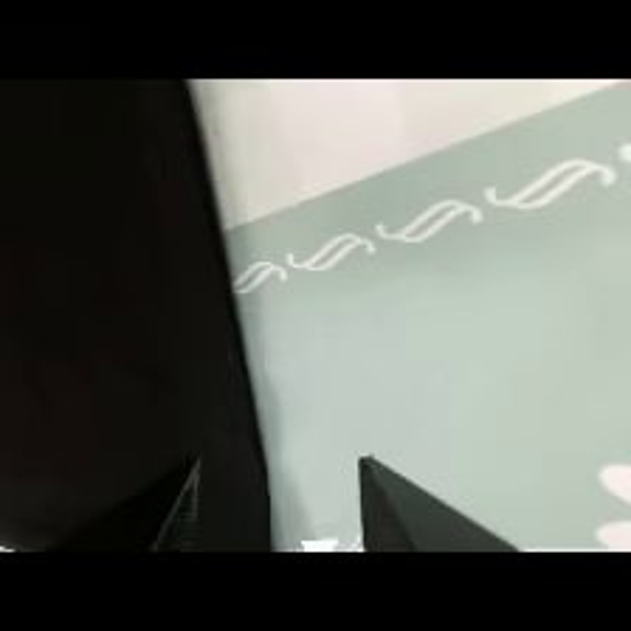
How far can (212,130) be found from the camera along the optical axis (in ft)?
0.799

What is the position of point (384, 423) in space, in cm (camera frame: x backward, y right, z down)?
(-25.2, 4.3, 2.9)

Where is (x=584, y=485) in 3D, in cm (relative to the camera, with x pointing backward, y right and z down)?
(-22.1, 10.6, 4.6)

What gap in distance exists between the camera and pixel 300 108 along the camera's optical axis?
224 mm

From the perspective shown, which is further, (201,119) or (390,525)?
(201,119)

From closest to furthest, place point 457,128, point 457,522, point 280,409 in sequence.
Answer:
point 457,522, point 457,128, point 280,409

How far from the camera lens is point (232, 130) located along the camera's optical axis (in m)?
0.240

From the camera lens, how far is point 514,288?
8.19 inches

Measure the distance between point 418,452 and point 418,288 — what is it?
0.066 m

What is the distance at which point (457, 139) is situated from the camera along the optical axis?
202 millimetres

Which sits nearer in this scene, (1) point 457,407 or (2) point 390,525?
(2) point 390,525

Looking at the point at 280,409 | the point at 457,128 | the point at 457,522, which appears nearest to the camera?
the point at 457,522

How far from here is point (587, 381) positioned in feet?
0.683

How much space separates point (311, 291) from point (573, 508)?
0.121 meters

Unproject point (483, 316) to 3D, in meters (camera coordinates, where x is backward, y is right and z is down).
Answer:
(-0.217, 0.070, -0.011)

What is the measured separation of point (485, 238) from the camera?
20.7 cm

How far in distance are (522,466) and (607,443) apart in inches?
1.15

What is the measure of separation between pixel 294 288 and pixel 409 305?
0.046 metres

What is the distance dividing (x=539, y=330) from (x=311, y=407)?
96mm

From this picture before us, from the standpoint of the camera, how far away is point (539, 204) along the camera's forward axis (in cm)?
19.5

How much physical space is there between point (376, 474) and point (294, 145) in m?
0.121

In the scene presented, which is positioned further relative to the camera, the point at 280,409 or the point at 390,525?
the point at 280,409

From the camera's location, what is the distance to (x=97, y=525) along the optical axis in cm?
14.0
